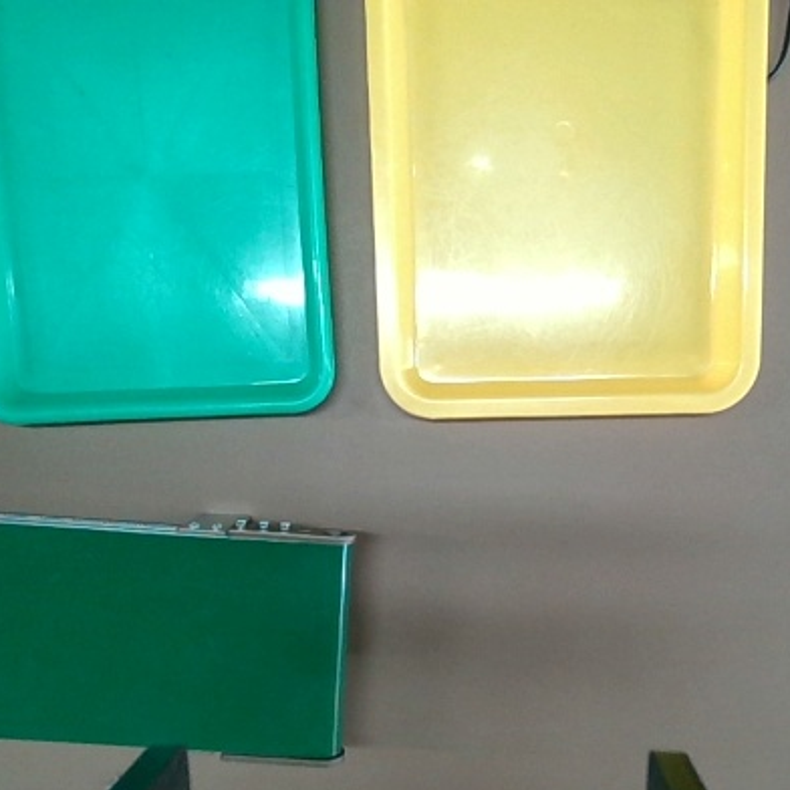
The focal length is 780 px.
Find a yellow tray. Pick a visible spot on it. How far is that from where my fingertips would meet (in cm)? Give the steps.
Where the fingertips would meet: pixel (425, 770), depth ≈ 16.4 cm
Yellow tray: pixel (561, 204), depth ≈ 54.9 cm
Forward = object depth - fingertip depth = 54.9 - 16.4 = 38.5 cm
Right of the fingertips ≈ 7.0 cm
Down from the fingertips ≈ -25.9 cm
Distance = sqrt(forward^2 + right^2 + down^2) = sqrt(38.5^2 + 7.0^2 + (-25.9)^2) = 46.9 cm
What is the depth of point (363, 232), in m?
0.550
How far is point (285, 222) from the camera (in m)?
0.547
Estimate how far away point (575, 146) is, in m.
0.544
